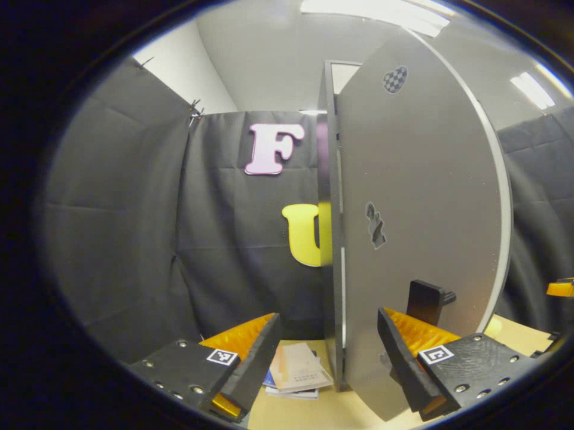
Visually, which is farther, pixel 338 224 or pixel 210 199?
pixel 210 199

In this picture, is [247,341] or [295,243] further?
[295,243]

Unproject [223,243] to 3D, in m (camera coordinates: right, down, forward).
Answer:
(-0.261, 0.129, 0.737)

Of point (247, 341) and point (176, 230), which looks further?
point (176, 230)

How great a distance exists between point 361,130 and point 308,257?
632 mm

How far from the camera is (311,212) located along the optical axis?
787mm

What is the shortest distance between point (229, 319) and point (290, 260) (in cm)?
39.7

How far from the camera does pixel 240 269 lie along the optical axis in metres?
0.73

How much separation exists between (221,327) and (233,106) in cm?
247.1

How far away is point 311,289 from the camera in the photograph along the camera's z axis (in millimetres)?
748

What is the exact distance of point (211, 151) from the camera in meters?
0.81

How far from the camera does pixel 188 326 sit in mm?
574

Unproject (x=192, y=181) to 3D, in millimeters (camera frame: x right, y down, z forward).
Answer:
(-423, -165, 758)

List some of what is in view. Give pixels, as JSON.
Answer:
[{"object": "table", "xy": [299, 412]}]

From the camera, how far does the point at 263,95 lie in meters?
1.87

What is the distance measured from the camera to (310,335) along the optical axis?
696mm

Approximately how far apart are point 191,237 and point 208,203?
174 millimetres

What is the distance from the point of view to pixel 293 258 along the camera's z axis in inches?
30.41
